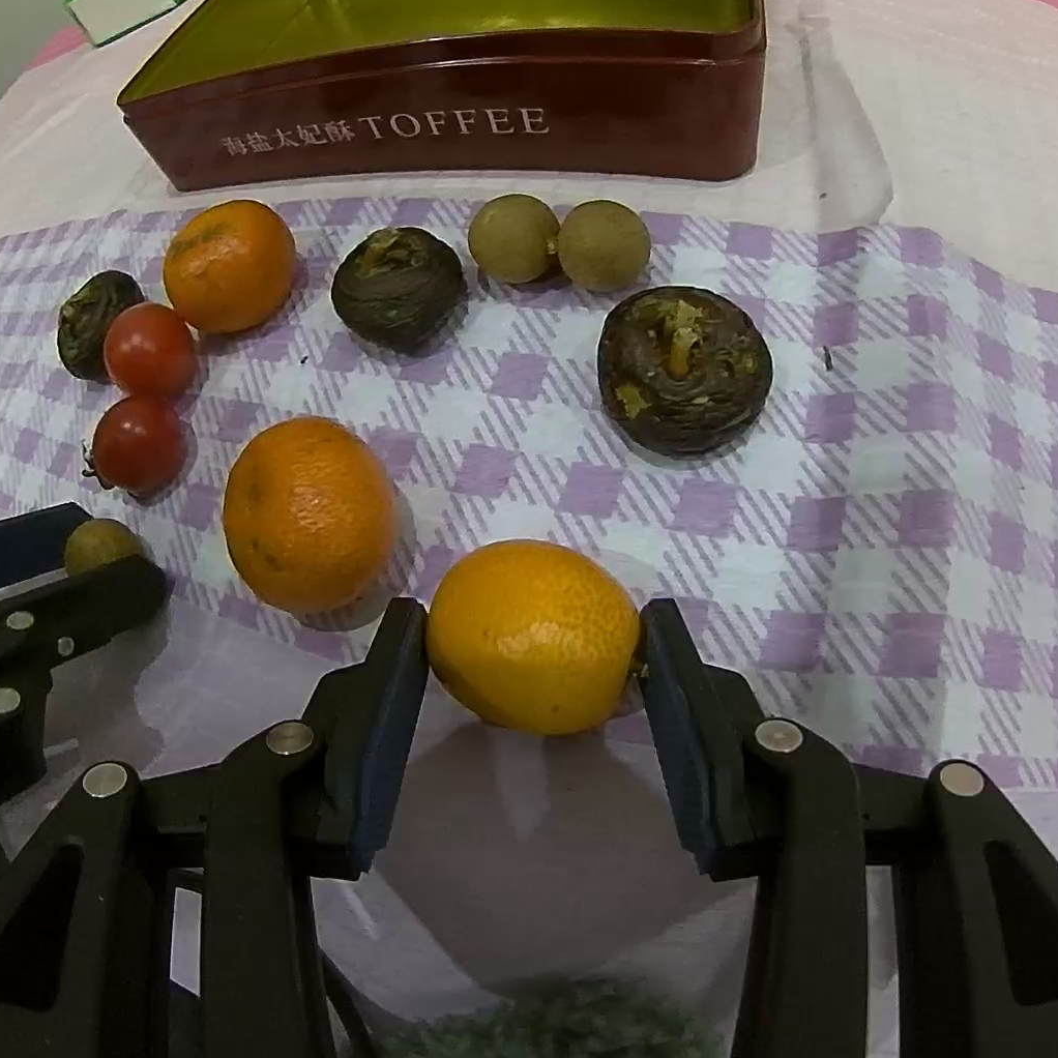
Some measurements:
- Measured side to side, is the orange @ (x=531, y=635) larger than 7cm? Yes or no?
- no
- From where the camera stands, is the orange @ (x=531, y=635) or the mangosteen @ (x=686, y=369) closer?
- the orange
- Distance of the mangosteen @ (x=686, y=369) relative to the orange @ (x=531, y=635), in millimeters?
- ~61mm
